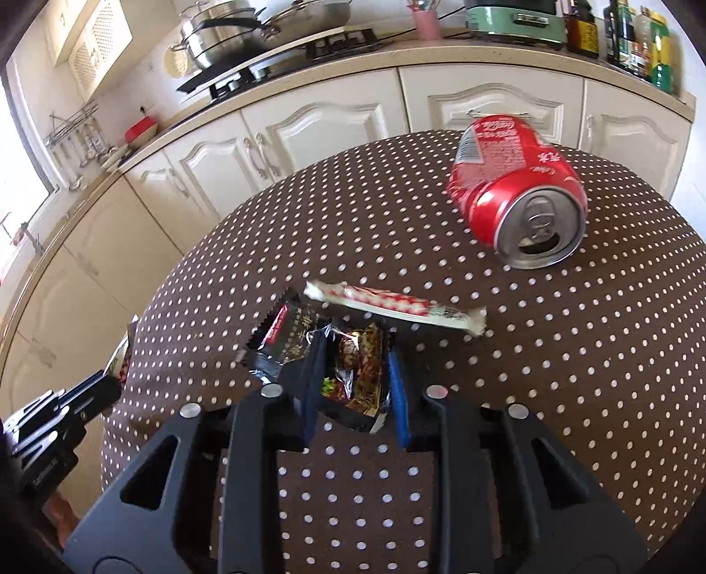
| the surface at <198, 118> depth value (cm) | 59.4 |
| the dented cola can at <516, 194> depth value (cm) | 10.3 |
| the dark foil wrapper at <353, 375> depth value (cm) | 11.4 |
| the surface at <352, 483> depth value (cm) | 9.1 |
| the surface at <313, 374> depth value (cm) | 9.2 |
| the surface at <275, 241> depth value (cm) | 21.0 |
